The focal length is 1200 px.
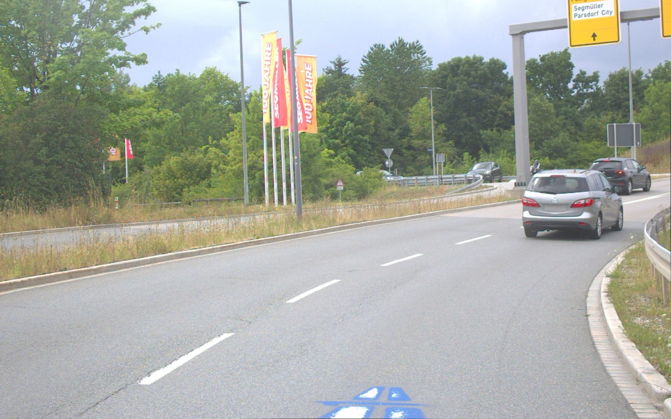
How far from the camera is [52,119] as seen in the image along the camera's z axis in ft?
122

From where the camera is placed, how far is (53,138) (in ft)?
121

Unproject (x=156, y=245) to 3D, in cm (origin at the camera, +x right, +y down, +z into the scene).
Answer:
(-319, 73, 2167)

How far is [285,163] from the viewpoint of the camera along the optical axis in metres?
56.3

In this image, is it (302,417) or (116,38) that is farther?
(116,38)

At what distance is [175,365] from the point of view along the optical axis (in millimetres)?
10039

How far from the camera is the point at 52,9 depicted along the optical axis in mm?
38619

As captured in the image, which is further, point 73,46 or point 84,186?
point 73,46

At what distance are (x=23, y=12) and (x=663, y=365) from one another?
33310 mm

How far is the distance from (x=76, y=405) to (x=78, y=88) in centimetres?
3119

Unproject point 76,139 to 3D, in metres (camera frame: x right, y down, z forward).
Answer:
(-8.14, -2.08, 37.95)

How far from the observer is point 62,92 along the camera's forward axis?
124 feet

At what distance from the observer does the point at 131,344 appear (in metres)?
11.2

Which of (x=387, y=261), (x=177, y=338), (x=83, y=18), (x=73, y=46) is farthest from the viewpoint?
(x=73, y=46)

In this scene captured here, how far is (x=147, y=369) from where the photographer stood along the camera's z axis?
9825mm

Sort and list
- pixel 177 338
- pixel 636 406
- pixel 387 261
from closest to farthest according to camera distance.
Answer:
pixel 636 406 → pixel 177 338 → pixel 387 261

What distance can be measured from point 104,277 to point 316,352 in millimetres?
7604

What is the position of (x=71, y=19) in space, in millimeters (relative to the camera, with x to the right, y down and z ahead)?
(-9267, -6552, 42460)

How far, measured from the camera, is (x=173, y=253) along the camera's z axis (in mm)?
21533

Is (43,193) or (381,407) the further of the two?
(43,193)

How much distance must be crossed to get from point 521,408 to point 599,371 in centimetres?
195

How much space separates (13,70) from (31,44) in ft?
7.79

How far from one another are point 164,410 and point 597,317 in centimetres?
709
